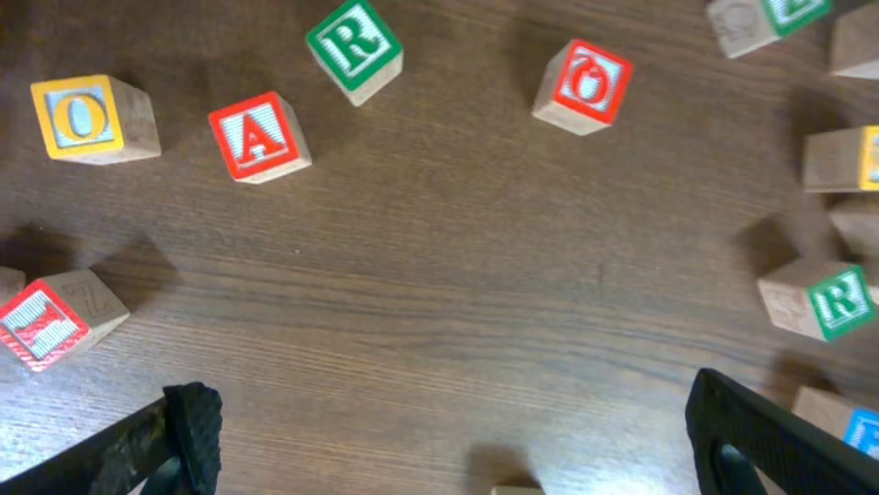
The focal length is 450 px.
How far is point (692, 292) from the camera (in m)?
0.245
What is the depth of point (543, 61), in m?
0.226
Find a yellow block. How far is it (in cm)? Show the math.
Pixel: (59, 94)
Edges: (40, 122), (116, 111)
Span in the image = √((116 - 40)² + (122 - 111)²) = 77 px
True span ≈ 3.0 cm
Depth = focal length · true span / span in the image = 450 · 3.0 / 77 = 17.5 cm
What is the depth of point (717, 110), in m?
0.237
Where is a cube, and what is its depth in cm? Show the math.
Pixel: (581, 94)
Edges: (566, 128), (600, 49)
Span in the image = √((600 - 566)² + (128 - 49)²) = 86 px
True span ≈ 3.8 cm
Depth = focal length · true span / span in the image = 450 · 3.8 / 86 = 19.9 cm
